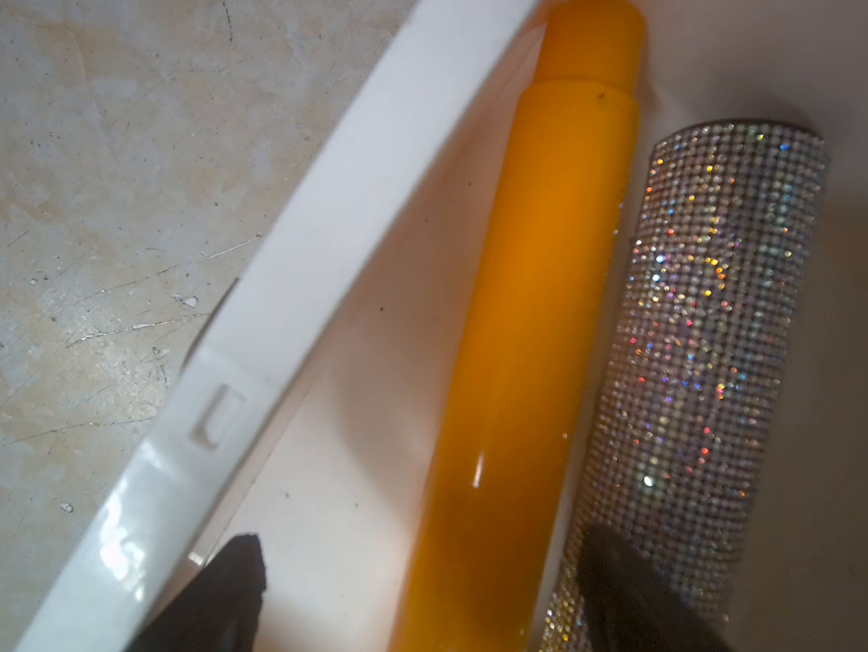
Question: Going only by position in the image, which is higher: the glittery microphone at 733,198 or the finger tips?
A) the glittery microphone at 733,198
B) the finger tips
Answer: A)

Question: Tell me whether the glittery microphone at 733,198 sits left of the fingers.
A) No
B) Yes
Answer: A)

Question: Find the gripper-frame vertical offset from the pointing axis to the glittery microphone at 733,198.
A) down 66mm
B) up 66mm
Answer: B)

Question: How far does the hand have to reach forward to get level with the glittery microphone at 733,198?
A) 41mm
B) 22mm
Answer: A)

